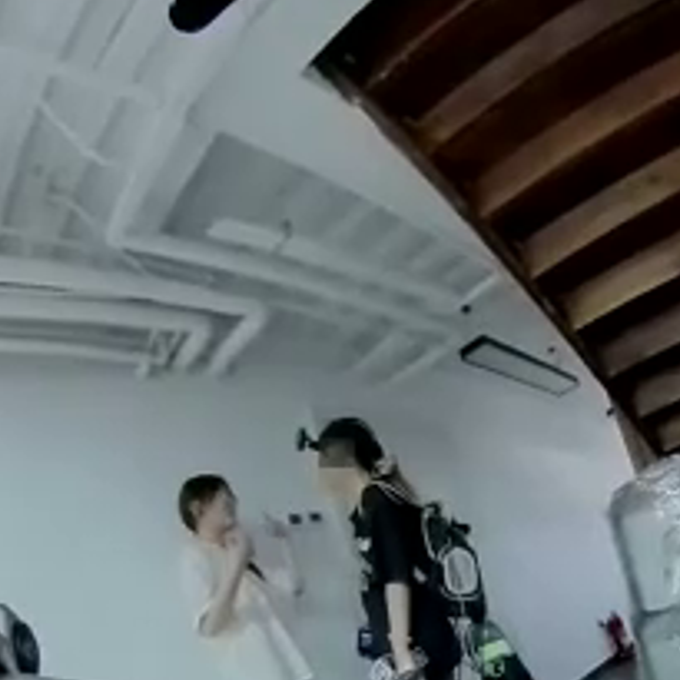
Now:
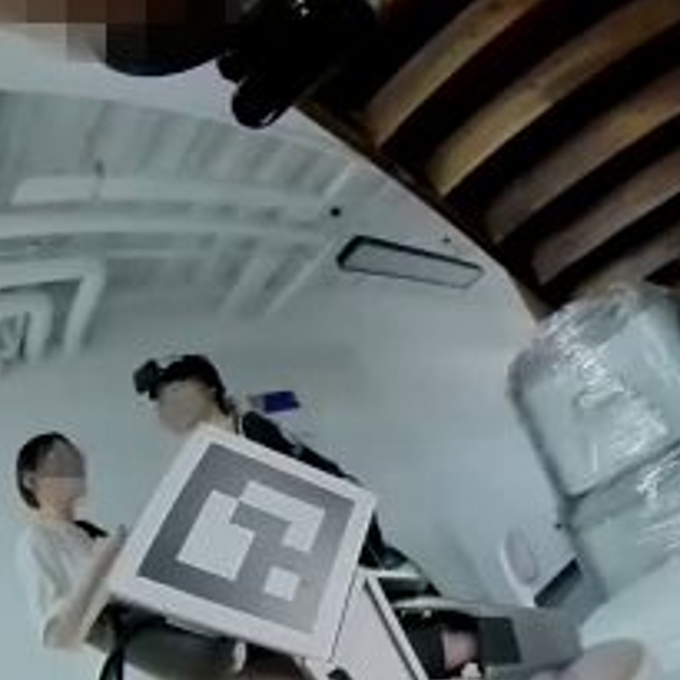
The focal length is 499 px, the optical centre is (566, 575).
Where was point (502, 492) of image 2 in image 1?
[558, 586]
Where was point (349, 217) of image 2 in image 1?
[475, 316]
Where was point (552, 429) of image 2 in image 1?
[641, 554]
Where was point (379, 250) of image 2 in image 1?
[497, 351]
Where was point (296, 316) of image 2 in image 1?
[410, 389]
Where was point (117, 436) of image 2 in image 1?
[239, 462]
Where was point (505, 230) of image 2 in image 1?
[620, 367]
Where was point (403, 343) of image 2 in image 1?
[496, 433]
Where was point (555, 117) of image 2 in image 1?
out of view
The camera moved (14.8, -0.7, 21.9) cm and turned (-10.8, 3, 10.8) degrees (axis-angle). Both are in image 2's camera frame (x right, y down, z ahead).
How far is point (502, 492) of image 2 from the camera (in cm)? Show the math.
In image 1: (558, 586)
Lens distortion: small
Without the rotation = (558, 586) rotated by (10.8, -3, -10.8) degrees = (525, 495)
Parallax in x = 525 - 502 = 23 px
Pixels from centre = 525 - 566 = -41 px
Depth = (focal length * move right - pixels from centre * move ahead) / parallax = (499 * 14.8 - (-41) * 21.9) / 23 = (7385.2 - (-897.9)) / 23 = 8283.1 / 23 = 360.1 cm
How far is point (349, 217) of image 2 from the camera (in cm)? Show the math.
In image 1: (475, 316)
Lens distortion: too large to triangulate
Depth: about 225.1 cm
